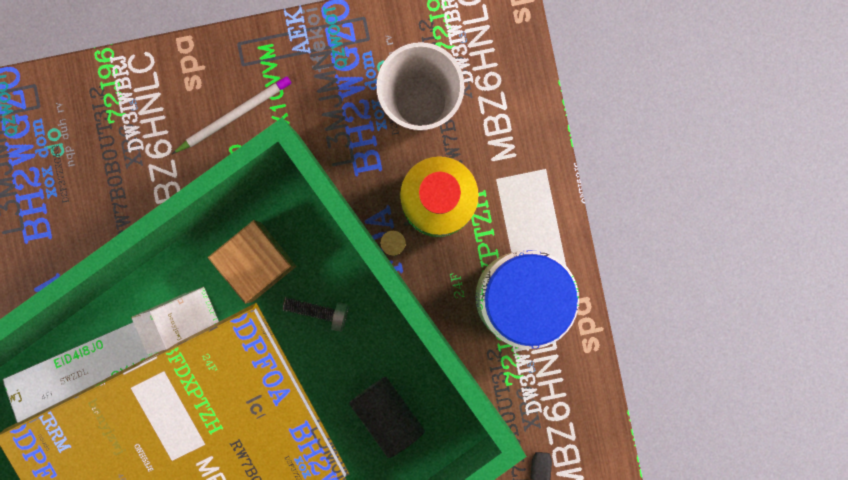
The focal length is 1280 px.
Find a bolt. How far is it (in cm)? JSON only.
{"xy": [319, 312], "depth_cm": 101.8}
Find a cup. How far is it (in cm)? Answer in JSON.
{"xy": [420, 86], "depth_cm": 103.7}
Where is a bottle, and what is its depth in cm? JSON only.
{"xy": [439, 196], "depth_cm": 91.8}
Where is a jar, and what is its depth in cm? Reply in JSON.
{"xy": [527, 298], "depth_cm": 92.5}
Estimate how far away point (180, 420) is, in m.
0.917
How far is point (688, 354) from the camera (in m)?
1.883
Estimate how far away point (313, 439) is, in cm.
91.8
